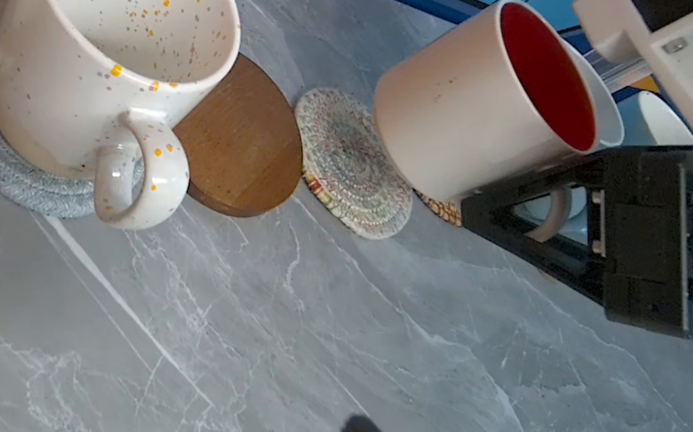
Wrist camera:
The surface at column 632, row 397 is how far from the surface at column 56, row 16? Just about 53.1cm.
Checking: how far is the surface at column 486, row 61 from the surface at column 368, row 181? I get 12.9cm.
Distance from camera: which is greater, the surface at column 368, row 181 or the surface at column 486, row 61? The surface at column 368, row 181 is further.
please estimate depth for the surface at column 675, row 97 That's 29.1cm.
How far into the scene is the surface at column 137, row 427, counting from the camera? About 24.2cm.
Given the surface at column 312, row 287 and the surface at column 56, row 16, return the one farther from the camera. The surface at column 312, row 287, it's more distant.
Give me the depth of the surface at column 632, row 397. Roughly 56.0cm.
